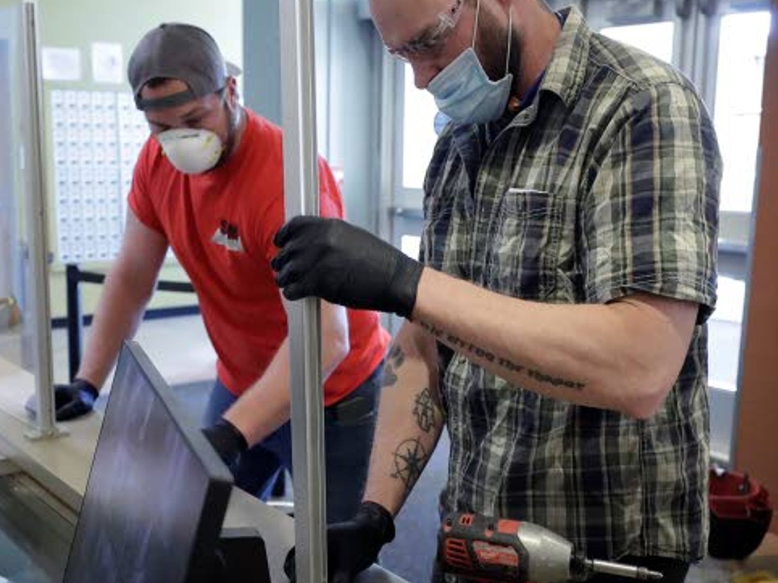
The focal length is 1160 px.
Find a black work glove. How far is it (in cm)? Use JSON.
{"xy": [343, 267], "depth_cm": 120.4}
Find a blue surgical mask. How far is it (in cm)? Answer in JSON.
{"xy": [473, 81], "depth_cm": 140.0}
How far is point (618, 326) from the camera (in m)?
1.18
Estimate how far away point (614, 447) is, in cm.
136.1
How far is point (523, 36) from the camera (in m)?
1.39
